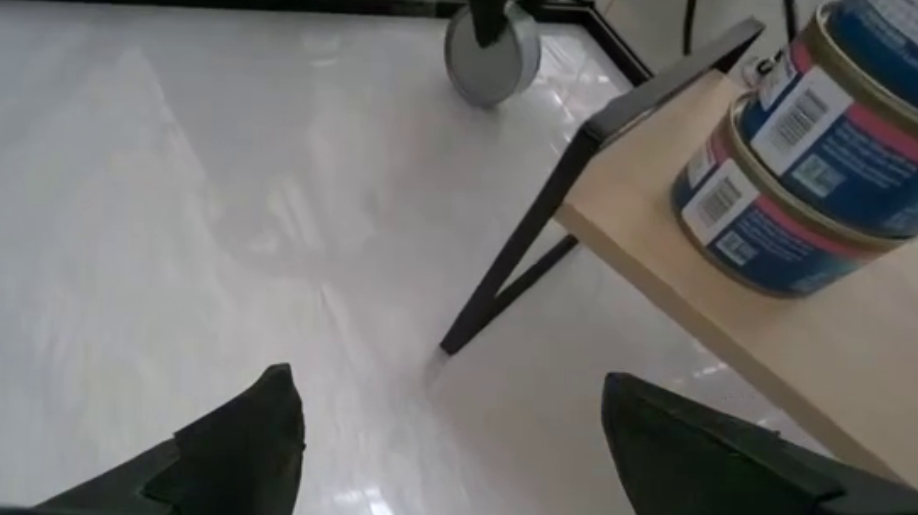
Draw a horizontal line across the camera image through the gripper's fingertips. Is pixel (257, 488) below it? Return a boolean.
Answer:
True.
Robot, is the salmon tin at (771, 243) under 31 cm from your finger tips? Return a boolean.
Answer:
True
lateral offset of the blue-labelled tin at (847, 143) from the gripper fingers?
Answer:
Right 13.3 cm.
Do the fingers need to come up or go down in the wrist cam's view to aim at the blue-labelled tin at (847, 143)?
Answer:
Up.
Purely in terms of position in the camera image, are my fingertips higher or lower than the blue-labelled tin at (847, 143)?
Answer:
Lower.
